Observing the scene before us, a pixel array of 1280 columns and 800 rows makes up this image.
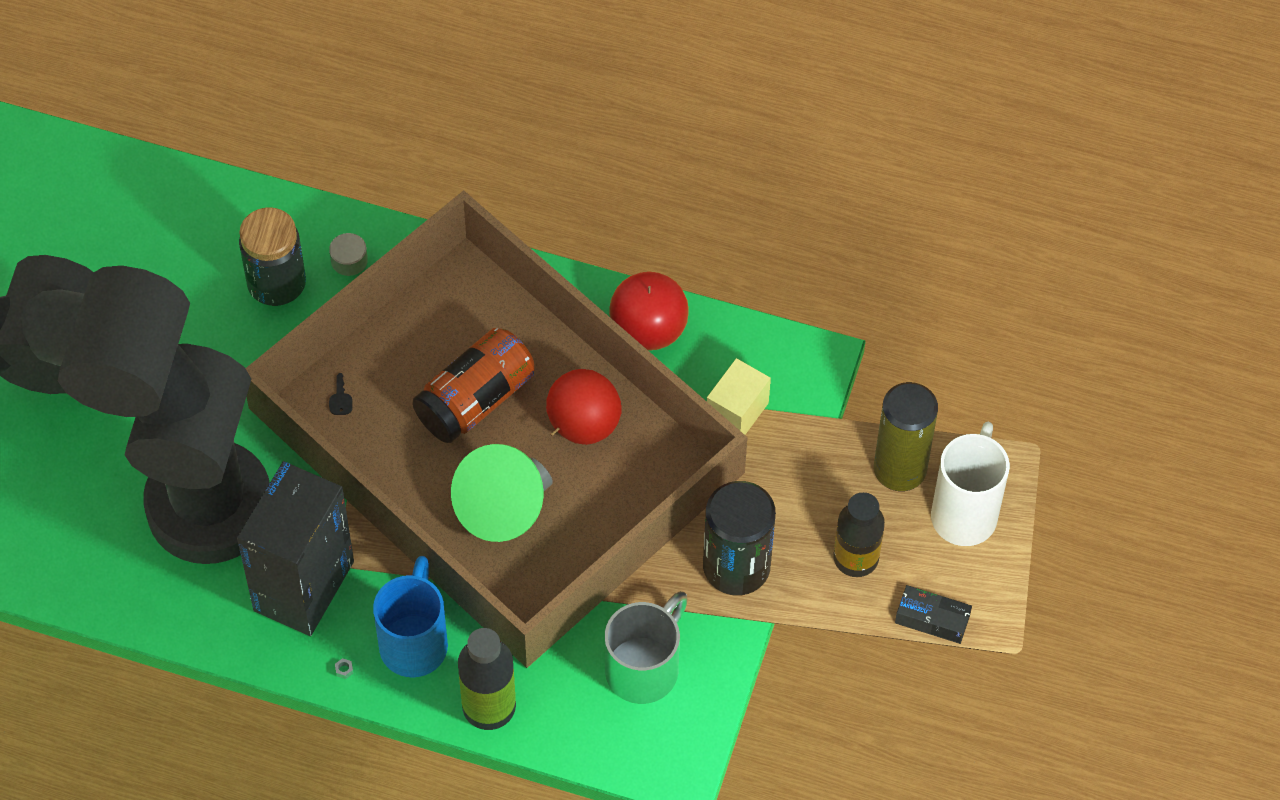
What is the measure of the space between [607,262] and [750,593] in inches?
50.91

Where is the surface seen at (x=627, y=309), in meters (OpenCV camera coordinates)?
(-0.012, -0.090, 3.231)

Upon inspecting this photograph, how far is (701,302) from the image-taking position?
3312mm

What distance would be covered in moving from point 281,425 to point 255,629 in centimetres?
20.8

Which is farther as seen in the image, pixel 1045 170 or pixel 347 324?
pixel 1045 170

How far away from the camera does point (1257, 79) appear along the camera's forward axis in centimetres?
453.2

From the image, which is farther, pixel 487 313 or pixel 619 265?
pixel 619 265

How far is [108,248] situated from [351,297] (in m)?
0.284

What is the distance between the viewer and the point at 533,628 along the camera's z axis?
10.008ft

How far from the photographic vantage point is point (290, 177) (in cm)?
444.3

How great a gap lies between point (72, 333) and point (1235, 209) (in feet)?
6.653

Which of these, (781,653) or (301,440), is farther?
(781,653)

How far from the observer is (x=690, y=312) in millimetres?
3306

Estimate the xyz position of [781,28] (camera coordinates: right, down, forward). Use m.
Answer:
(0.199, -0.523, 4.569)

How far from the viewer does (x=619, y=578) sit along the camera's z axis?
314.1cm

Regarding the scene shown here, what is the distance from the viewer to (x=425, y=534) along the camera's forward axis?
3.096 meters

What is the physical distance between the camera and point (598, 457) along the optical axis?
321.9 cm

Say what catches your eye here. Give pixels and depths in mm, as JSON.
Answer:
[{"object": "cylinder", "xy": [348, 254], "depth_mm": 3308}, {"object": "box", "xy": [296, 548], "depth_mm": 2993}]
